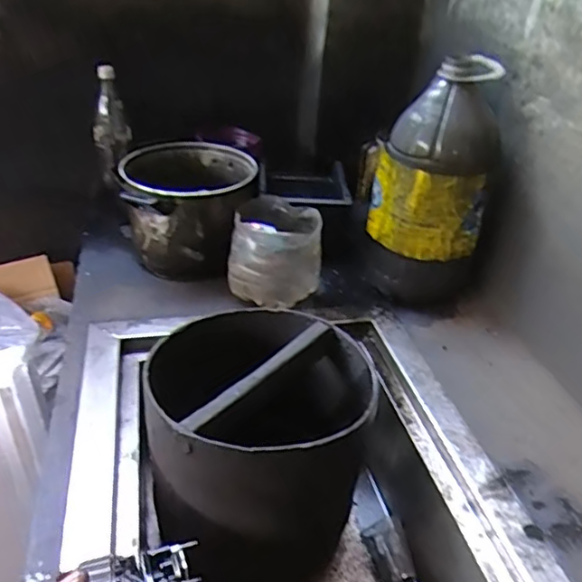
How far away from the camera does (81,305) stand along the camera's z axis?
102.1cm

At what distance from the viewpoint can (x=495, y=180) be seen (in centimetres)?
98.4

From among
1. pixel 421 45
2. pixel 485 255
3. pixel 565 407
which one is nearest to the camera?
pixel 565 407

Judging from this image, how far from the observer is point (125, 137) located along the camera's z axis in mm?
1384

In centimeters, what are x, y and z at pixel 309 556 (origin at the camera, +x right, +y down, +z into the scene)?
(2.6, 36.9, 79.2)

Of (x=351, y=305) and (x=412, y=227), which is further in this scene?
(x=351, y=305)

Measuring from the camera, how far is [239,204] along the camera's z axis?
103.1 centimetres

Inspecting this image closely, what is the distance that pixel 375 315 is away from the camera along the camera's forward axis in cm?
103.1

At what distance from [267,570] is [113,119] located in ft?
3.40

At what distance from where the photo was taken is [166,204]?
38.26 inches

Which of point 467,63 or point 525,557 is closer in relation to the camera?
point 525,557

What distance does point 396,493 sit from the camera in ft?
2.96

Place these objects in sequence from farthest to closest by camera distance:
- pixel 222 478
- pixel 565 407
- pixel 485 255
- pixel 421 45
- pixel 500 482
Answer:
pixel 421 45, pixel 485 255, pixel 565 407, pixel 500 482, pixel 222 478

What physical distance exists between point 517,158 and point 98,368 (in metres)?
0.76

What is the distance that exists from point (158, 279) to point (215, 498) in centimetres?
51.1

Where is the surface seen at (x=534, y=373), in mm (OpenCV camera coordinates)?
(380, 129, 888)

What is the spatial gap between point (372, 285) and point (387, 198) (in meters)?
0.19

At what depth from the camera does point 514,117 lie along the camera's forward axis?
3.082ft

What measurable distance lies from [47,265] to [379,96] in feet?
3.08

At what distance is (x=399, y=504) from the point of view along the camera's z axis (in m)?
0.88

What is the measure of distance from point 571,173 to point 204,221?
59.1 cm

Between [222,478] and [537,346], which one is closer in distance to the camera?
[222,478]

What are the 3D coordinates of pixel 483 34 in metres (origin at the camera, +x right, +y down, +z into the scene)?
(0.354, -0.470, 1.045)
